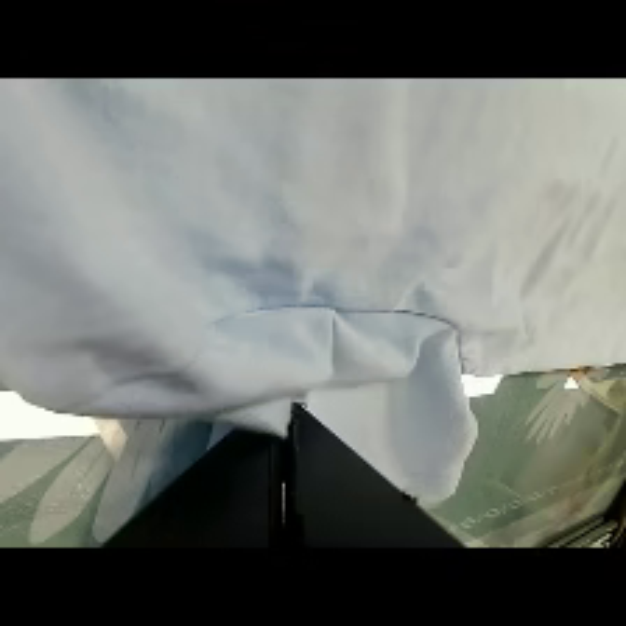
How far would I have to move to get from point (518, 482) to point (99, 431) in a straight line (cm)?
33.3 centimetres

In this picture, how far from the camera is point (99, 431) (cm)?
16.5 centimetres

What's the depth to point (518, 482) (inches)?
16.8 inches

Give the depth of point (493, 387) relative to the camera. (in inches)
12.8 inches

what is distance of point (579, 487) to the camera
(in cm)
54.9 centimetres

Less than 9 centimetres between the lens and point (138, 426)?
No

